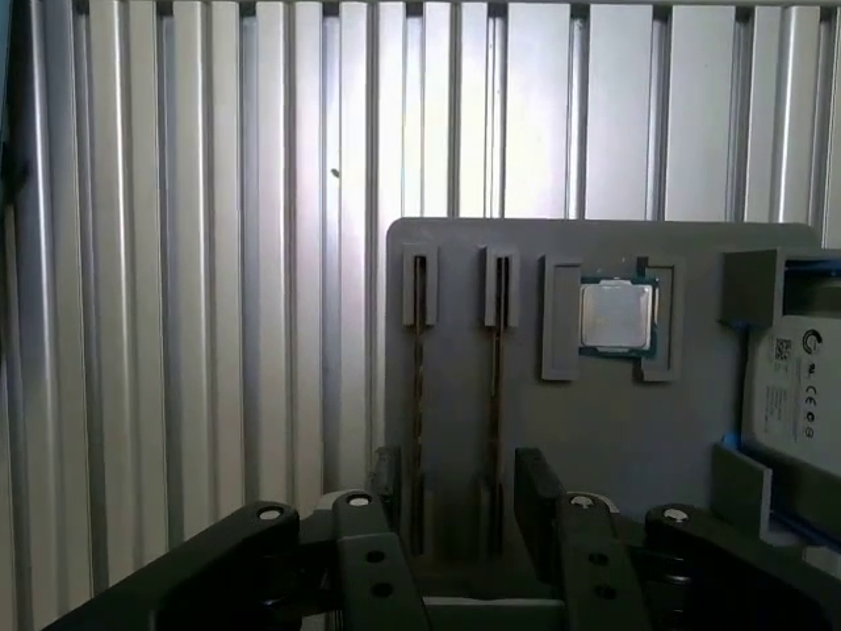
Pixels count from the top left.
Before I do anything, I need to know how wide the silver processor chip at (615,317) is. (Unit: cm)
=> About 3.1 centimeters
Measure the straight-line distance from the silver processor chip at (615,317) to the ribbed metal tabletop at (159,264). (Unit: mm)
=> About 221 millimeters
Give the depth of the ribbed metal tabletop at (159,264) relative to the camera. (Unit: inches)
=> About 10.0 inches
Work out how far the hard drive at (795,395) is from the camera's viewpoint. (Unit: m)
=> About 0.211 meters
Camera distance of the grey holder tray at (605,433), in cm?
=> About 25.1 centimeters
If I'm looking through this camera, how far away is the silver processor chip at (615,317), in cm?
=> About 23.9 centimeters
